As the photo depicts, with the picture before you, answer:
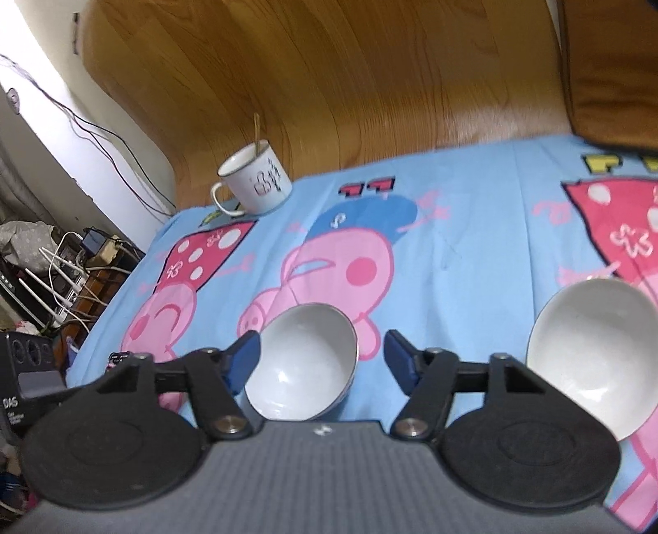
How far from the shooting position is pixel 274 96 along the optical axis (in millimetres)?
443

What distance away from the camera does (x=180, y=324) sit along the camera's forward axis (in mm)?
363

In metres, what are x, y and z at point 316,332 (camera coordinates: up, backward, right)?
(-0.053, -0.229, -0.003)

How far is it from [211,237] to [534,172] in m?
0.473

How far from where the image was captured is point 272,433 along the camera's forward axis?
52 millimetres

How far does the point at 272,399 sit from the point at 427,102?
41.5 cm

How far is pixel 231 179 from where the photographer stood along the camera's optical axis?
16.38 inches

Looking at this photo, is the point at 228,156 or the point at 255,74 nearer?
the point at 255,74

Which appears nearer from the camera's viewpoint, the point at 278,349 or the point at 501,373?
the point at 501,373

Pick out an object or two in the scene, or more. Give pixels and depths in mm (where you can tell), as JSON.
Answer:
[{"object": "brown wooden floor", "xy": [329, 82], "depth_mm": 401}, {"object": "cloth", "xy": [473, 254], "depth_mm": 237}, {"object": "big white bowl", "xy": [592, 353]}, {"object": "small bowl", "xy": [304, 365], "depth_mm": 222}, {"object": "spoon", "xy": [257, 135], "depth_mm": 453}, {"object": "white mug", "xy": [254, 183], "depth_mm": 421}]

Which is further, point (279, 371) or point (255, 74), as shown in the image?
point (255, 74)

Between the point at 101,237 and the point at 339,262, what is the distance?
0.680 metres

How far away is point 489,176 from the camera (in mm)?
290

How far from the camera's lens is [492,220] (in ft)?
0.818

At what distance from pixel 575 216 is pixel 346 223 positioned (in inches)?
9.70

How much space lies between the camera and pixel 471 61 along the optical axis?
1.000ft

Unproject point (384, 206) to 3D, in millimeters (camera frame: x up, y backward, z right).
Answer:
(63, -336, 72)

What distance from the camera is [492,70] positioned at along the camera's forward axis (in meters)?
0.303
